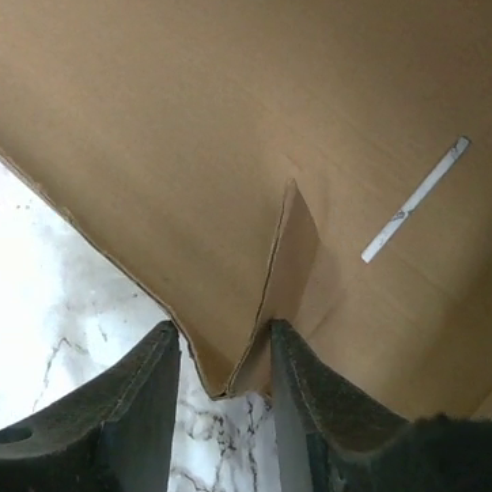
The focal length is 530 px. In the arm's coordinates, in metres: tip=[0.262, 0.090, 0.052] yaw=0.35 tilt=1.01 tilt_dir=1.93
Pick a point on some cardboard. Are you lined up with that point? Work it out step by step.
Cardboard: pixel (161, 82)
Spot straight below the gripper: (231, 334)
Offset right in the image ~ -0.026 m
Offset up in the image ~ 0.097 m
Image right, in the arm's axes = (cos(yaw), sin(yaw)) = (cos(0.35), sin(0.35)) = (0.939, 0.343)
Image up, in the arm's axes = (-sin(yaw), cos(yaw)) = (-0.343, 0.939)
Move = offset right * image right + offset up * image up = -0.026 * (0.939, 0.343) + 0.097 * (-0.343, 0.939) = (-0.058, 0.082) m
Target = tip + move = (0.262, 0.090) + (-0.058, 0.082) = (0.204, 0.172) m
Length of the move = sqrt((-0.058)**2 + 0.082**2) = 0.100 m
Lined up (within 0.02 m)? 0.100 >= 0.02, so no
